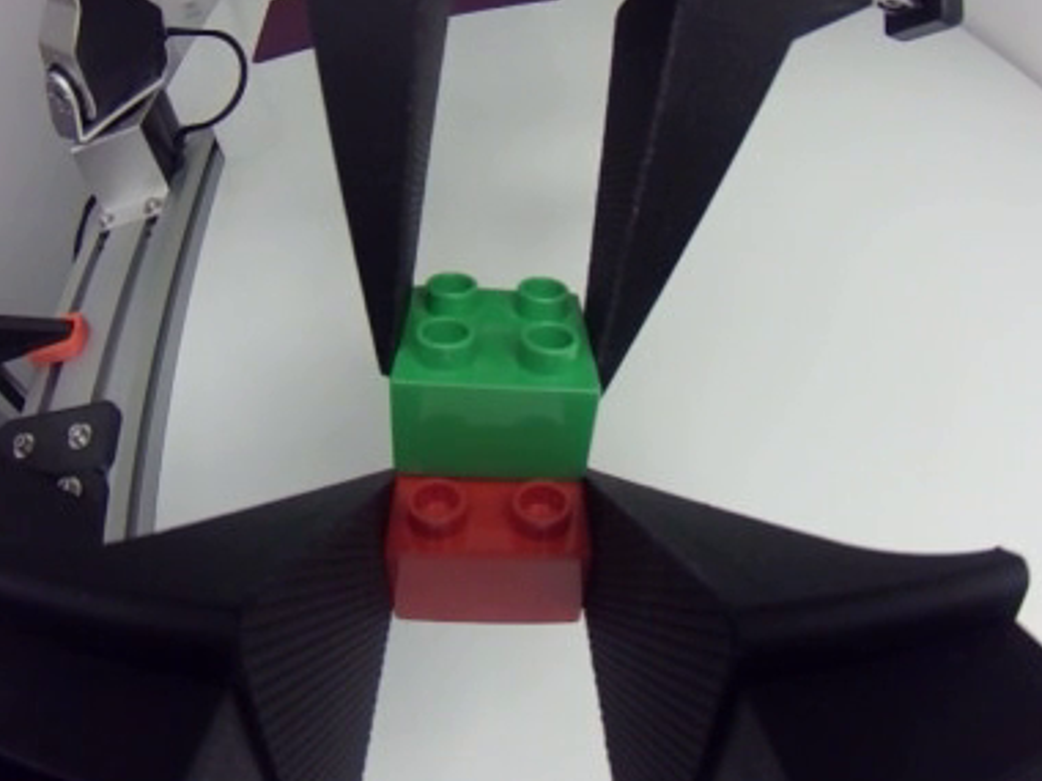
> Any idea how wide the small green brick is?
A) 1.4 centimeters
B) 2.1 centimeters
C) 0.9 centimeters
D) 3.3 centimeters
D) 3.3 centimeters
